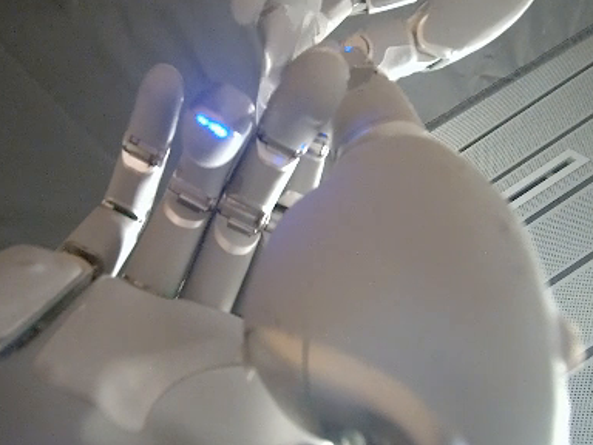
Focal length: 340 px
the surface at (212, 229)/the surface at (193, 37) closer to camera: the surface at (212, 229)
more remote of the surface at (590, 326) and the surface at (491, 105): the surface at (491, 105)
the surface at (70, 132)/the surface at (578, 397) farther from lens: the surface at (578, 397)
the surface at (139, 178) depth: 11.3 cm
